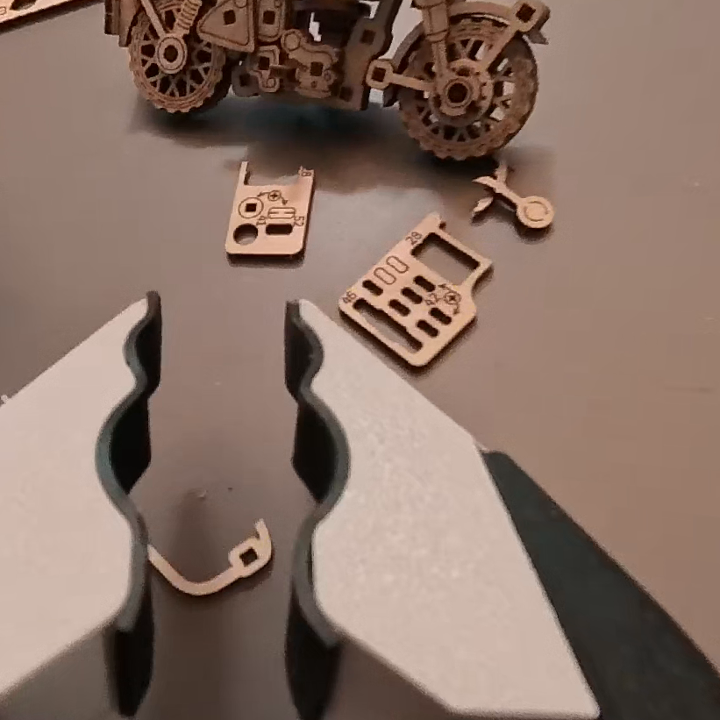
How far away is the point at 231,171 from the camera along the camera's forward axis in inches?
8.22

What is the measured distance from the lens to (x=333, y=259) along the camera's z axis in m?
0.193

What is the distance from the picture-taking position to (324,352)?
0.378ft

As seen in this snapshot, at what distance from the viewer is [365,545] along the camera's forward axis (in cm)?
8.0

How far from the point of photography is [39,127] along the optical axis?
0.223 meters

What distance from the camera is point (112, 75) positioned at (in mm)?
230
